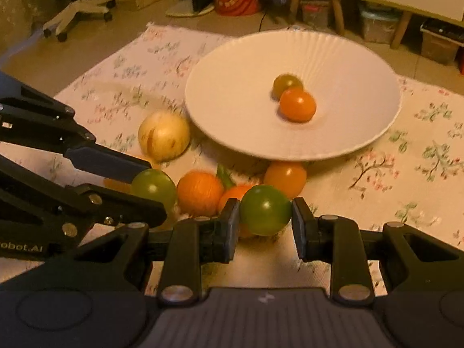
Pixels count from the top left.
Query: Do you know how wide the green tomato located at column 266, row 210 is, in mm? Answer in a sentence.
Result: Measured across, the green tomato located at column 266, row 210 comes to 25mm.
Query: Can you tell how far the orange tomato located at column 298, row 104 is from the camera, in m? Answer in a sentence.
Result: Seen from the camera, the orange tomato located at column 298, row 104 lies at a depth of 0.28m.
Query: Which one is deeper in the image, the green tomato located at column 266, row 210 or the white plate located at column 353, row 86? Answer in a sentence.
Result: For the white plate located at column 353, row 86 versus the green tomato located at column 266, row 210, the deeper object is the white plate.
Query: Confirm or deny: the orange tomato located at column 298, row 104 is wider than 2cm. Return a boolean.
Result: True
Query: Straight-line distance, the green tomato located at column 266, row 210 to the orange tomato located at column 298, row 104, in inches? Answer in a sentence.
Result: The real-world distance between the green tomato located at column 266, row 210 and the orange tomato located at column 298, row 104 is approximately 6in.
